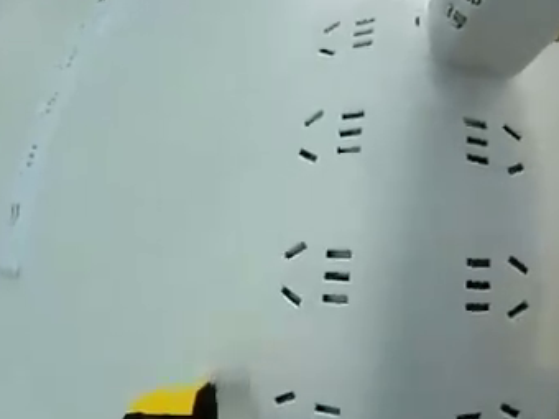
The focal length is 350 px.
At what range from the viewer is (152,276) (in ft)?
0.500

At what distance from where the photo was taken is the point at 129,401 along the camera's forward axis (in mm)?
140

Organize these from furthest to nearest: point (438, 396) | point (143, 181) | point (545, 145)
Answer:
point (143, 181), point (545, 145), point (438, 396)

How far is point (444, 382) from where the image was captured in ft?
0.287

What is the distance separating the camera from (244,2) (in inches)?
7.57

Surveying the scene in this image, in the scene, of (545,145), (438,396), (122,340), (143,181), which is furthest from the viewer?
(143,181)

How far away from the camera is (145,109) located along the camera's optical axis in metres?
0.186

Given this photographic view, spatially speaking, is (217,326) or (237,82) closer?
(217,326)

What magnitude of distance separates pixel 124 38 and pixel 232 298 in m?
0.210

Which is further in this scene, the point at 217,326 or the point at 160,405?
the point at 217,326

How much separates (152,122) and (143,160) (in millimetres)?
22

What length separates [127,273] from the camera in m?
0.158

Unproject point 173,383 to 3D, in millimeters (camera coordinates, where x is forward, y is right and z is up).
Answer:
(135, -51, -73)

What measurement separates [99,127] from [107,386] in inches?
5.75

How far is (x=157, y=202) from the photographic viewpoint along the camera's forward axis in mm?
163

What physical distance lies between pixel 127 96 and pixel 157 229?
0.311 ft

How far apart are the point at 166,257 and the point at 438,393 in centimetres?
12.2

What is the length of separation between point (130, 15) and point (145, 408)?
0.269 meters

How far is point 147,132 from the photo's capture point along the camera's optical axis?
17.9 centimetres

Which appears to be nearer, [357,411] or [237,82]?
[357,411]

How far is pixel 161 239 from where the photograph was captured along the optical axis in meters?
0.156

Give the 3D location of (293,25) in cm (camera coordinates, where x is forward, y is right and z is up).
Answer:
(17.3, 0.2, 10.0)

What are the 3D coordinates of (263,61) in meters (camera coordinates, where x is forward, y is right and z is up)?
(0.169, -0.012, 0.075)
